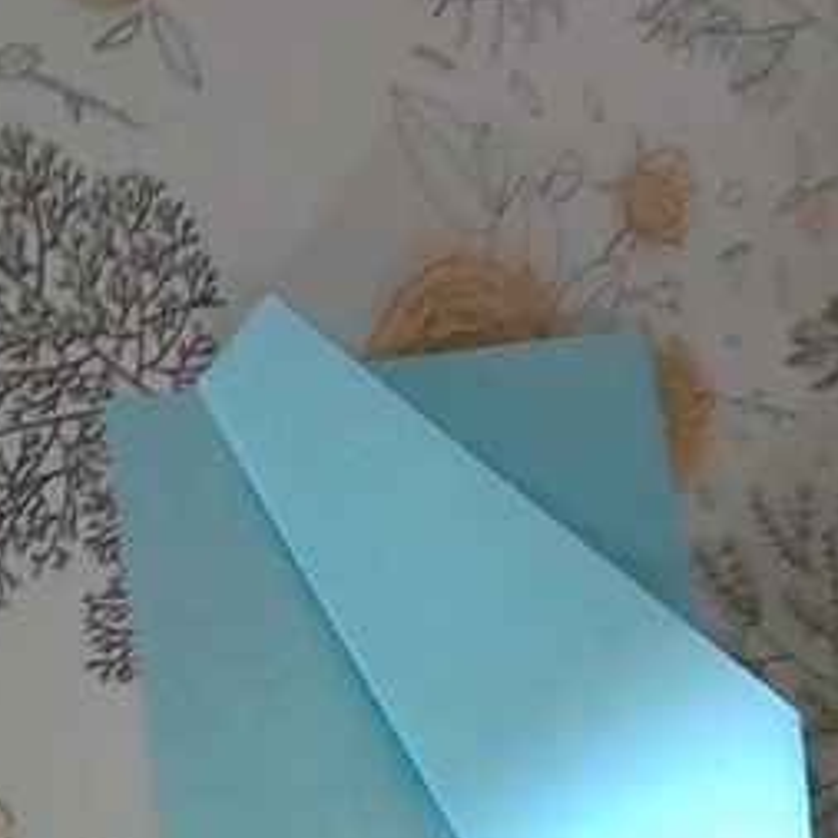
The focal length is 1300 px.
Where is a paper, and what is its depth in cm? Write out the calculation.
Position in the image: (471, 796)
Edge pixels: (163, 808), (795, 741)
Span in the image = sqrt((795 - 163)^2 + (808 - 741)^2) = 636 px
Physical span ≈ 8.9 cm
Distance from the camera = focal length * physical span / span in the image = 1300 * 8.9 / 636 = 18.2 cm
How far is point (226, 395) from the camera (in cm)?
16.5
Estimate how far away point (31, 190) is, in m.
0.148
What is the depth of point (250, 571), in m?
0.168
